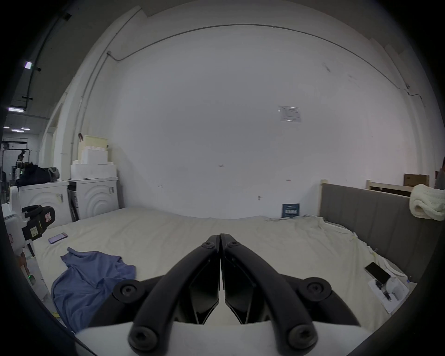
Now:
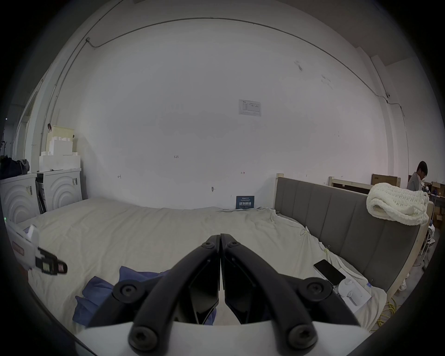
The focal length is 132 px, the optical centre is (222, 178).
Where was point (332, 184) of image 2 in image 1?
[371, 188]
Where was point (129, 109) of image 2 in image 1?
[167, 119]
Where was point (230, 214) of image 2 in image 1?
[278, 223]
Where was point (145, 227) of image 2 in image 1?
[196, 238]
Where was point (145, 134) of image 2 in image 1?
[187, 144]
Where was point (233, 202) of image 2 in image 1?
[278, 210]
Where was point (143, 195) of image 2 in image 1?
[186, 205]
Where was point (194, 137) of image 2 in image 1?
[238, 146]
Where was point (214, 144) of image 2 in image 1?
[259, 153]
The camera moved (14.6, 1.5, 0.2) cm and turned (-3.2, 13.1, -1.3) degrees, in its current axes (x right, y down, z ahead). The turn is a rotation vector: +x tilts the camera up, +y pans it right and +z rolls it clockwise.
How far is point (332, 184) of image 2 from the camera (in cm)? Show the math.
Match in image 1: (371, 188)
Lens distortion: too large to triangulate
Depth: about 125.3 cm
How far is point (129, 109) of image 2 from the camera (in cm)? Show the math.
Match in image 1: (167, 119)
Lens distortion: too large to triangulate
Depth: about 102.9 cm
